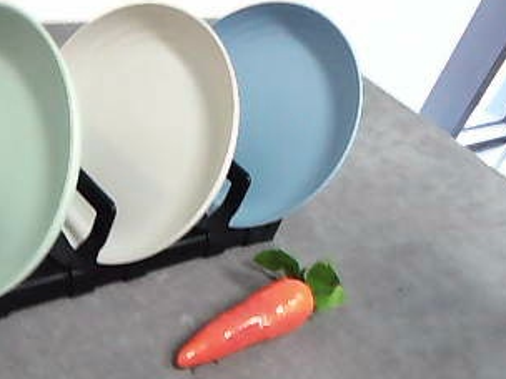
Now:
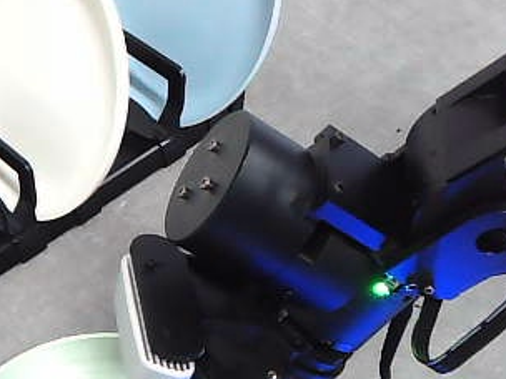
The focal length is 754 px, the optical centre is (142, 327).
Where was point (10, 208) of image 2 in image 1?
[72, 245]
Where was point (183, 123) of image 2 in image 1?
[231, 224]
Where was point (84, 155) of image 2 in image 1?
[164, 214]
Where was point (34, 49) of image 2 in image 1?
[139, 114]
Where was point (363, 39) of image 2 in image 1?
[372, 212]
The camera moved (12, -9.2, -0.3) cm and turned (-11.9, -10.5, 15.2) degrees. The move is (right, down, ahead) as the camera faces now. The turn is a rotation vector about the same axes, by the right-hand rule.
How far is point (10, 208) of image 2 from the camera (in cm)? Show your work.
Match in image 1: (72, 245)
Lens distortion: small
Without the rotation = (72, 245) rotated by (11.9, 10.5, -15.2) degrees = (168, 86)
Shift in x = 168 - 10 = 158 px
Pixels from centre = 168 - 142 = 26 px
Depth = (focal length * move right - pixels from centre * move ahead) / shift = (754 * 12 - 26 * (-0.3)) / 158 = (9048 - (-7.8)) / 158 = 9055.8 / 158 = 57.3 cm
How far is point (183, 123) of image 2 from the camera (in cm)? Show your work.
Match in image 1: (231, 224)
Lens distortion: small
Without the rotation = (231, 224) rotated by (11.9, 10.5, -15.2) degrees = (328, 10)
Shift in x = 328 - 183 = 145 px
Pixels from centre = 328 - 142 = 186 px
Depth = (focal length * move right - pixels from centre * move ahead) / shift = (754 * 12 - 186 * (-0.3)) / 145 = (9048 - (-55.8)) / 145 = 9103.8 / 145 = 62.8 cm
